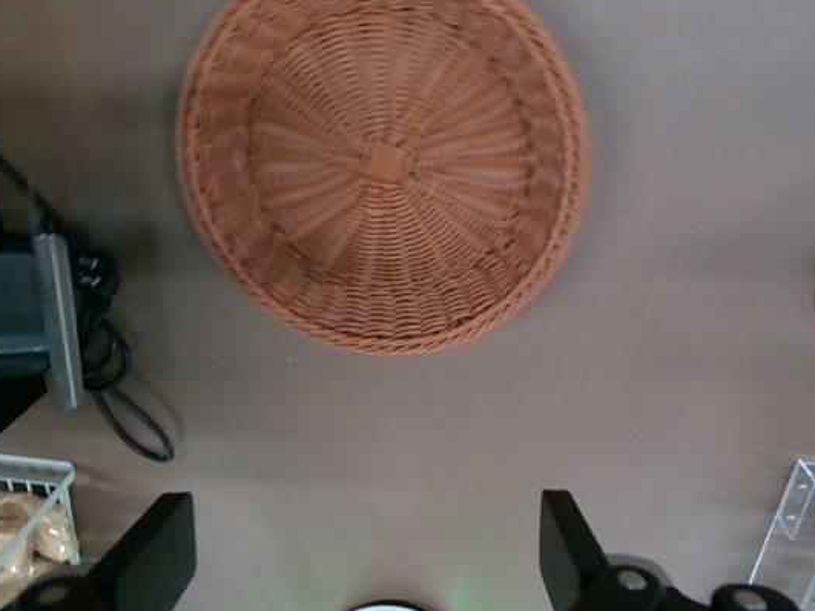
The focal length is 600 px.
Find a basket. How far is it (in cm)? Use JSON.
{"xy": [386, 140], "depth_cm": 45.5}
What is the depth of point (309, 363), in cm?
55.7
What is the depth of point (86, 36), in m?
0.444
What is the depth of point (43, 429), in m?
0.601
